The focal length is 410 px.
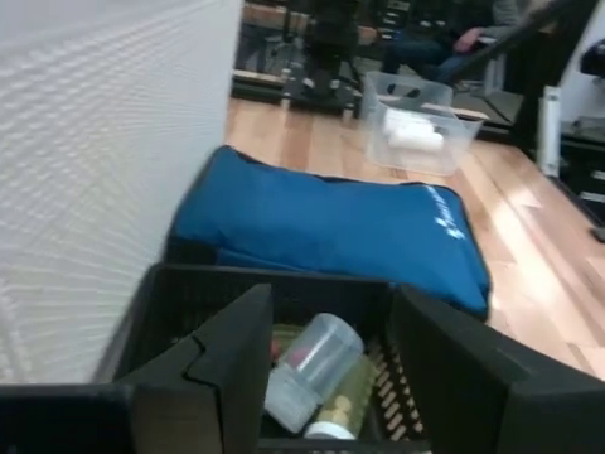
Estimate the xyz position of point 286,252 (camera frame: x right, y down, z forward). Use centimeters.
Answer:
(-1.1, 1.7, 27.2)

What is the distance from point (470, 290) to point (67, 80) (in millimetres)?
258

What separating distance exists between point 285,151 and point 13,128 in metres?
0.46

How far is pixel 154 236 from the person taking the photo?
243 mm

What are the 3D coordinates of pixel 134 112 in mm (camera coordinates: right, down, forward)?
(-71, -48, 172)

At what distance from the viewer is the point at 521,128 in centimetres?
72.3

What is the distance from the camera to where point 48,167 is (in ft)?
0.39

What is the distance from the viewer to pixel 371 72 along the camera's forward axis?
668 mm

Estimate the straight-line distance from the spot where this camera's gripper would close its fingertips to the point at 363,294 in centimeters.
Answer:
15.8

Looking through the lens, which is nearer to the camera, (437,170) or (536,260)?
(536,260)

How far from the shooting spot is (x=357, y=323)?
0.27 m

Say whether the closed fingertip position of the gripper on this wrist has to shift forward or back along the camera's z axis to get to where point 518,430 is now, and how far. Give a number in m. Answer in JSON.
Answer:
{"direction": "back", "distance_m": 0.054}

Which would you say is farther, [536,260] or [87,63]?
[536,260]

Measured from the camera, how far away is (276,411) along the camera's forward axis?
0.695 feet

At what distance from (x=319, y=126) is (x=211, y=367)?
62.5 cm

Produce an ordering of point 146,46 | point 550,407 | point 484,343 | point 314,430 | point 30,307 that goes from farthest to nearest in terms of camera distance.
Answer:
point 314,430 > point 146,46 > point 30,307 > point 484,343 > point 550,407

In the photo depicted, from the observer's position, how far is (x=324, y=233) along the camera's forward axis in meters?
0.28

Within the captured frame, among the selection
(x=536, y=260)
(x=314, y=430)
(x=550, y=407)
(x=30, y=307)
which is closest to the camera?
(x=550, y=407)

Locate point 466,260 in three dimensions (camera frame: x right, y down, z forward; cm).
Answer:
(11.8, 2.4, 29.4)

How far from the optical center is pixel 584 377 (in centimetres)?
6.0

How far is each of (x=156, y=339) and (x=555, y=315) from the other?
0.33 metres

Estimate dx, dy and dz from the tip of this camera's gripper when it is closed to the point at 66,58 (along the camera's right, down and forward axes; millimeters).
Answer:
(-76, -67, 4)

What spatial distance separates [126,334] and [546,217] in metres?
0.50

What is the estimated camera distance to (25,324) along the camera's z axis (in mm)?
122

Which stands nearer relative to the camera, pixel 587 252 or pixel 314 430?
pixel 314 430

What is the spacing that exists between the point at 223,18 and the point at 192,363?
0.30m

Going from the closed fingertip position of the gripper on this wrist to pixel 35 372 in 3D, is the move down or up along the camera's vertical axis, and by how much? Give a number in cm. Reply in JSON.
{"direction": "down", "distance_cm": 2.8}
